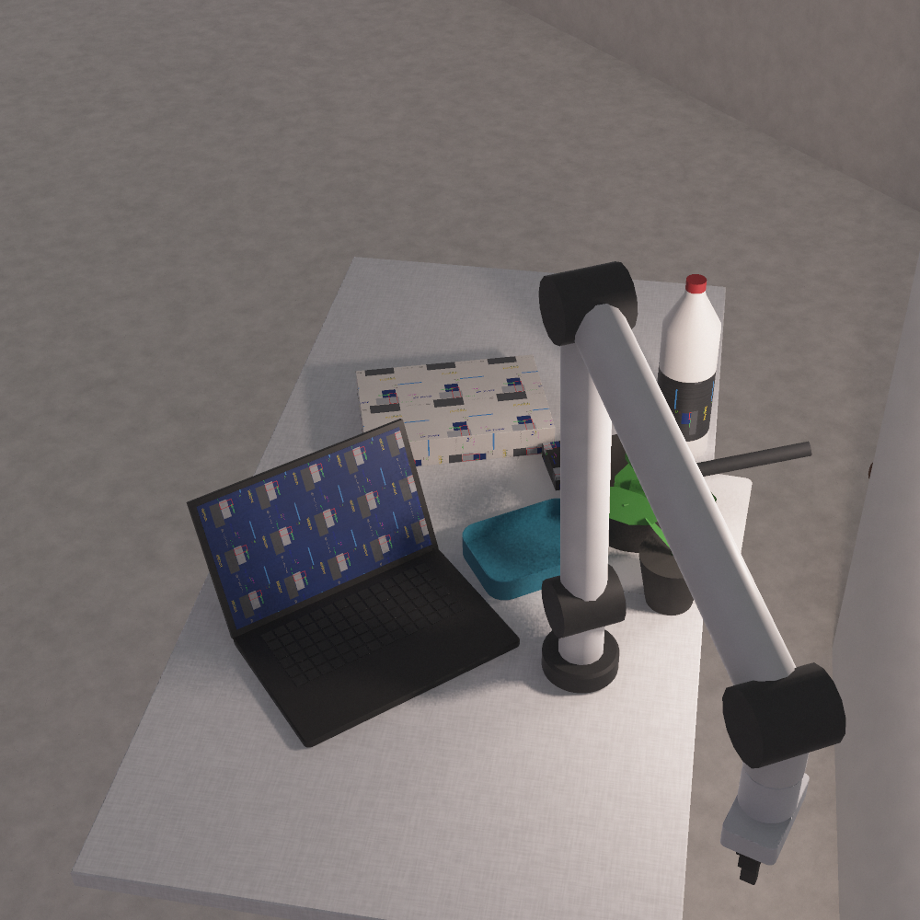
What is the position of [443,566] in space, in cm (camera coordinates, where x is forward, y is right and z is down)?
(202.6, -2.3, 15.4)

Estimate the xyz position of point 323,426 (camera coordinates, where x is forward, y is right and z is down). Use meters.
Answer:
(2.304, -0.226, -0.055)

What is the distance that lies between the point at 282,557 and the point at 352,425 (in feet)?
1.372

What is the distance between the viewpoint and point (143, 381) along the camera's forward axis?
4013mm

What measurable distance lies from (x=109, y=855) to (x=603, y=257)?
3.162m

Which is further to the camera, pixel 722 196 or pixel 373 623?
pixel 722 196

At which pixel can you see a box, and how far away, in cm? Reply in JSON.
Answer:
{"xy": [461, 408], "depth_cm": 225.0}

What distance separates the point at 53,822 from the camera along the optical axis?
2841 millimetres

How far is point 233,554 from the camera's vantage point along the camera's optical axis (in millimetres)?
1905

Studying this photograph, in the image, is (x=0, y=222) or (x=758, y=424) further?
(x=0, y=222)

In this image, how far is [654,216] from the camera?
468.3 centimetres

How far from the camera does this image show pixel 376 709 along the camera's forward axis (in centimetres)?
182.1

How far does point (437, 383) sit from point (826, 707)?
3.754ft

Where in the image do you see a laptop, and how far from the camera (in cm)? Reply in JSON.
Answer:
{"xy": [342, 584], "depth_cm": 199.1}

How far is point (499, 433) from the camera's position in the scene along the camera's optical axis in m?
2.199

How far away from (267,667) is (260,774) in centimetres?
16.9

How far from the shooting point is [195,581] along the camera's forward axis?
132.85 inches

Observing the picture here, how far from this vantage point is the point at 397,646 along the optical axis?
1906 millimetres

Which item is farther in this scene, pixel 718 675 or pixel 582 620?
pixel 718 675
